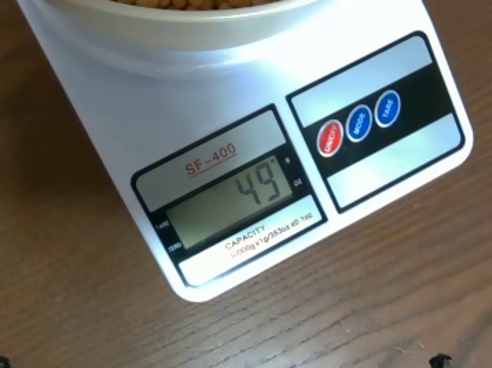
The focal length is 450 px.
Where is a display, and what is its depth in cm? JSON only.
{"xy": [256, 187], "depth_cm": 18.9}
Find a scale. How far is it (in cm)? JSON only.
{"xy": [265, 138], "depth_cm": 18.6}
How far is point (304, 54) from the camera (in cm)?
18.6
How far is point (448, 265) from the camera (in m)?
0.22
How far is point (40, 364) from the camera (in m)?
0.20
